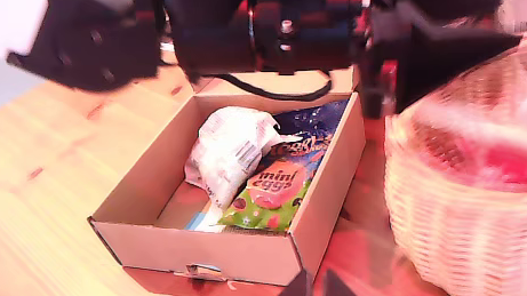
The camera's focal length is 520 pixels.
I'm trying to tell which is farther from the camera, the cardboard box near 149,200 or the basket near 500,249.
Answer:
The cardboard box
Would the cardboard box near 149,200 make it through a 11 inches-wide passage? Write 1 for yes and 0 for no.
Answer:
1
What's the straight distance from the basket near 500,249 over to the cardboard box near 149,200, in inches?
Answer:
13.5 inches
